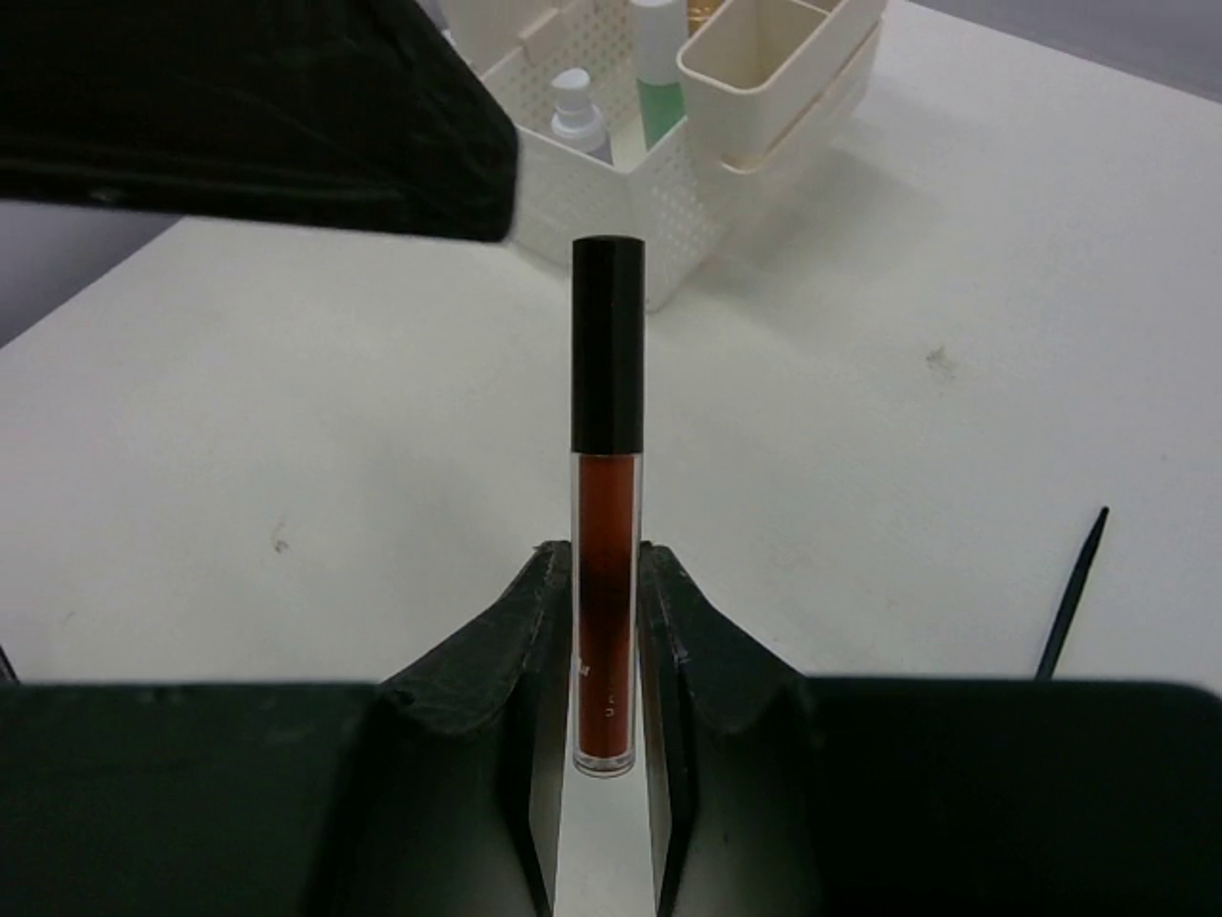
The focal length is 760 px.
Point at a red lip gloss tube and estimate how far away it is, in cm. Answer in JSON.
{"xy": [608, 440], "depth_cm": 13.5}
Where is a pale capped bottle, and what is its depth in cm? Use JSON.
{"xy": [575, 115], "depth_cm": 37.8}
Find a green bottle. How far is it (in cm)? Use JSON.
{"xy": [659, 79], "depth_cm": 40.7}
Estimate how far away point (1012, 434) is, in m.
0.358
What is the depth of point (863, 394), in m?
0.382
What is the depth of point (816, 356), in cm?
39.8
